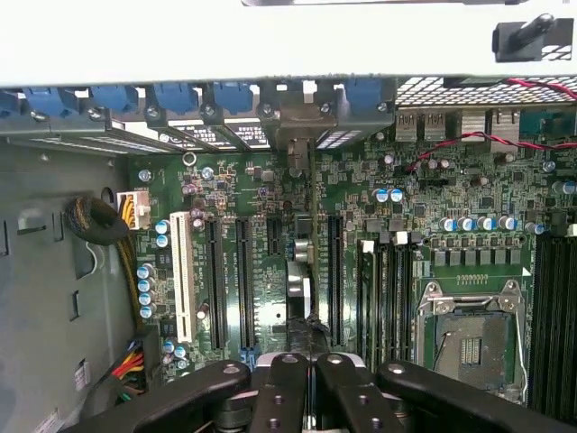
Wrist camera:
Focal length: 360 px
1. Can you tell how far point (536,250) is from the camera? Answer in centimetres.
24.2 cm.
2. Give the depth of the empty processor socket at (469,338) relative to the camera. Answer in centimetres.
24.7 cm.
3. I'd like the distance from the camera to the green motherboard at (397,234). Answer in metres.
0.223 m.
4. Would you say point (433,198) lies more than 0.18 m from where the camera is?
Yes.
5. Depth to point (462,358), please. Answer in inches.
9.8 in.
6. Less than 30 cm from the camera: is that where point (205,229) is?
Yes.
